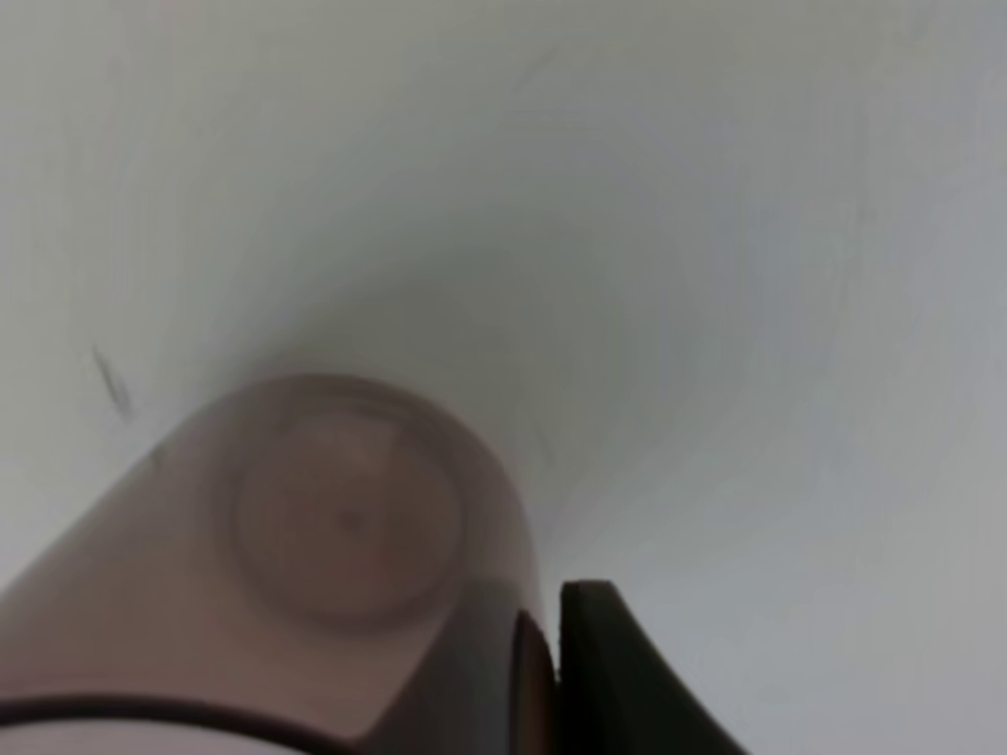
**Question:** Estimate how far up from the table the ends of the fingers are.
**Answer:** 3.7 centimetres.

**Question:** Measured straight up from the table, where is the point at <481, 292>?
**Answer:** 0.0 centimetres.

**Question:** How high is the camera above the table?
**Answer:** 14.6 centimetres.

